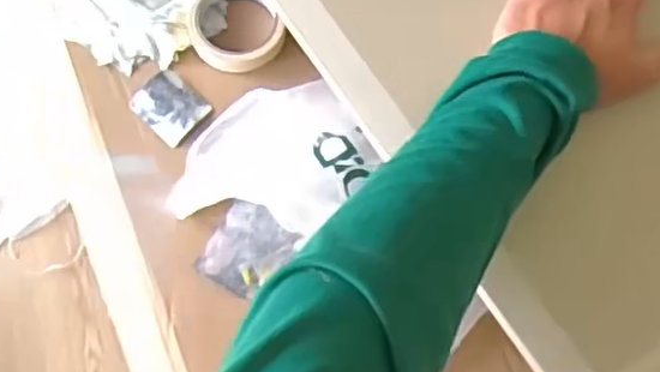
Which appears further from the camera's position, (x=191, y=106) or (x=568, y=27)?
(x=191, y=106)

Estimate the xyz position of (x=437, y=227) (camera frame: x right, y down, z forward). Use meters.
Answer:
(0.048, 0.018, 0.344)

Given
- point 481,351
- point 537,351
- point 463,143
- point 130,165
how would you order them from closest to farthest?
point 463,143
point 537,351
point 481,351
point 130,165

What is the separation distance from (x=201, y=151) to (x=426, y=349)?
1.289 feet

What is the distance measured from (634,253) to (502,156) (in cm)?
15.1

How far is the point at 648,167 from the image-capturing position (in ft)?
1.605

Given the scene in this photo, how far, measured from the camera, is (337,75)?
0.531 meters

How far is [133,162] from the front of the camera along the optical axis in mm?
749

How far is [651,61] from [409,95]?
15.7 cm

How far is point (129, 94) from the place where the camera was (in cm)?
77.0

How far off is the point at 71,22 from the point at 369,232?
561 millimetres

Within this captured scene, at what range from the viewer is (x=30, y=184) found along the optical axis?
1532 mm

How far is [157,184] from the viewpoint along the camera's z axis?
0.726 metres

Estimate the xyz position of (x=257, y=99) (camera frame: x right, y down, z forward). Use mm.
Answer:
(-61, -73, 644)

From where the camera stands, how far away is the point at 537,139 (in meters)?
0.421

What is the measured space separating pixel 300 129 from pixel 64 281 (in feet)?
3.302

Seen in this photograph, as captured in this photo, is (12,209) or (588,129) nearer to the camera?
(588,129)

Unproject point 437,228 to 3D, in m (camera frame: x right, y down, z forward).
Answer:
(0.048, 0.019, 0.343)

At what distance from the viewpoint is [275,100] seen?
2.107ft

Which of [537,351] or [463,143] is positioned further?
[537,351]

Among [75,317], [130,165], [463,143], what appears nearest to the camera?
[463,143]

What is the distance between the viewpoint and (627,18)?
0.494m

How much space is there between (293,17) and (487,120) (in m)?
0.189
